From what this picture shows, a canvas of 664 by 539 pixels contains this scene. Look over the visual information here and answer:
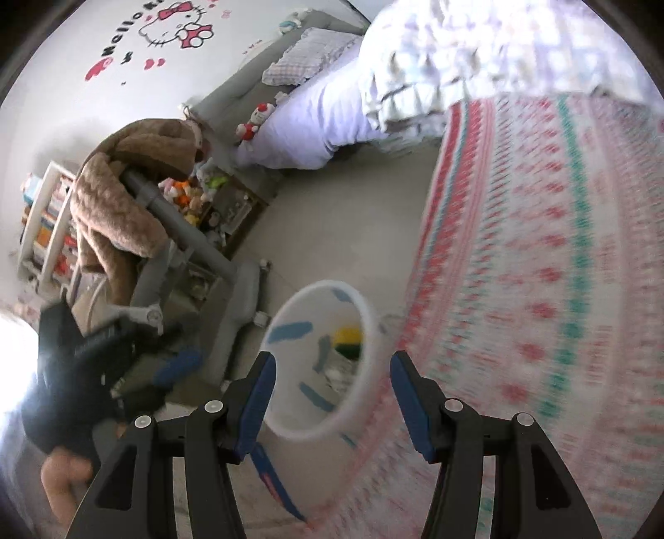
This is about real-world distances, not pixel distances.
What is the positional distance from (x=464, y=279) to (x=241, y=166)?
160.3 centimetres

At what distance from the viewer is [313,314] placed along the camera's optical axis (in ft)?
1.153

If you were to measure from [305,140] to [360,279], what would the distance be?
548 mm

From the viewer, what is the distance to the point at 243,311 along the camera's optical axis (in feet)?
3.073

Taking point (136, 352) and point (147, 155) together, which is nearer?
point (136, 352)

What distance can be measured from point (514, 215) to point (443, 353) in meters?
0.128

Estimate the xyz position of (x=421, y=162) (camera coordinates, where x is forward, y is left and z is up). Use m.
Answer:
(0.768, -0.306, 0.445)

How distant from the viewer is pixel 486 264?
17.0 centimetres

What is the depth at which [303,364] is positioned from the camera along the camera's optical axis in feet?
1.205

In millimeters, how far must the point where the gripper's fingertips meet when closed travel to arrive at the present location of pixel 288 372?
236

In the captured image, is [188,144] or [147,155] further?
[188,144]

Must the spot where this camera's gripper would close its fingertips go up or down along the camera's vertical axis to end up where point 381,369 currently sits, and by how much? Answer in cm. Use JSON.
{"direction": "down", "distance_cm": 2.8}

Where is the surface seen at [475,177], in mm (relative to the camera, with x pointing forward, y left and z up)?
(206, -140, 112)

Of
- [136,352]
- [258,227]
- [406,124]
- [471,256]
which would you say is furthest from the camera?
[258,227]

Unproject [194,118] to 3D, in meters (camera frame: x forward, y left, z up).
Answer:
(1.183, 0.899, 1.114)

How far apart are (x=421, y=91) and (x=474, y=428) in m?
0.411

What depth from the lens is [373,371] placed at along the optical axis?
0.205 m

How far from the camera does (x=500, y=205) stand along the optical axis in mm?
178

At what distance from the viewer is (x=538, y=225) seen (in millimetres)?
147

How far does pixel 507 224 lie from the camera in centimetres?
16.8

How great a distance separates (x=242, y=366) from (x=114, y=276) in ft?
1.925

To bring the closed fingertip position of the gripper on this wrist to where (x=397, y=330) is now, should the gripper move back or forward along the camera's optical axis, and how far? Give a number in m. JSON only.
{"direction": "forward", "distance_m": 0.076}

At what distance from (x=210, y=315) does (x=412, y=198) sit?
0.979 metres

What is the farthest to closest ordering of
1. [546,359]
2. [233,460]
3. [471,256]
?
1. [471,256]
2. [546,359]
3. [233,460]

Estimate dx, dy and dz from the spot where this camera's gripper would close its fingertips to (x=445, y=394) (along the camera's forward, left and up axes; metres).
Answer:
(0.023, -0.076, -0.034)

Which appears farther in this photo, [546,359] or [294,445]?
[294,445]

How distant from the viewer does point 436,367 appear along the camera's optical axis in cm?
16.6
